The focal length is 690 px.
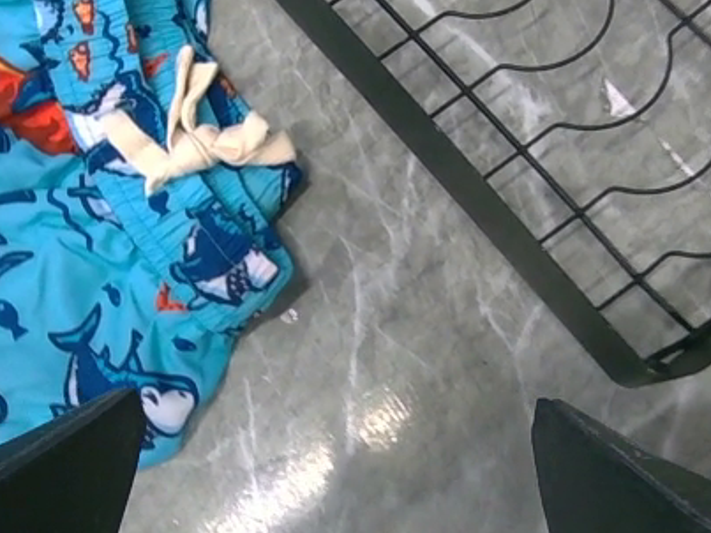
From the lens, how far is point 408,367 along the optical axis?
0.300m

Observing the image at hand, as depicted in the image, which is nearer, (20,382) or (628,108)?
(20,382)

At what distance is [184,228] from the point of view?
29.5 centimetres

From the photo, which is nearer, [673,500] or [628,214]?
[673,500]

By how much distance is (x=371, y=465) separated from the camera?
11.47 inches

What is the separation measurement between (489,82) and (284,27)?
0.337 feet

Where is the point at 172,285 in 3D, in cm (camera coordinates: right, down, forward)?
(-7.7, 0.8, 29.3)

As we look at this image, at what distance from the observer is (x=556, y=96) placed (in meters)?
0.322

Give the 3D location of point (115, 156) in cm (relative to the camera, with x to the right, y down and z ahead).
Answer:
(-10.5, -4.8, 30.8)

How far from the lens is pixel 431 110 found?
0.327 meters

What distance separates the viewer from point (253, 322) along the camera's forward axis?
0.313 metres

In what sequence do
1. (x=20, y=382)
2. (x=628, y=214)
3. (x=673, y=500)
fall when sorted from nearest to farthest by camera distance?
1. (x=673, y=500)
2. (x=20, y=382)
3. (x=628, y=214)

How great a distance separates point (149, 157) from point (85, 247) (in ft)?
0.156

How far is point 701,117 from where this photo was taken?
1.021 feet

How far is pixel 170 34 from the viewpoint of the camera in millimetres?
329

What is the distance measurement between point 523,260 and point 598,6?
5.22 inches

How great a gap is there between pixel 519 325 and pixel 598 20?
0.486 feet

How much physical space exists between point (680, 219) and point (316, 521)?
8.07 inches

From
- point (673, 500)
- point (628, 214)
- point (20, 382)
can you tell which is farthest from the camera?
point (628, 214)

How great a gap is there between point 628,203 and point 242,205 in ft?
0.554

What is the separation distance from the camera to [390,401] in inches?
11.69

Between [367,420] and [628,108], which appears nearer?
[367,420]

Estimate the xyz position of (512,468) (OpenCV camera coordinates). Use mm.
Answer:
(66, 85, 284)
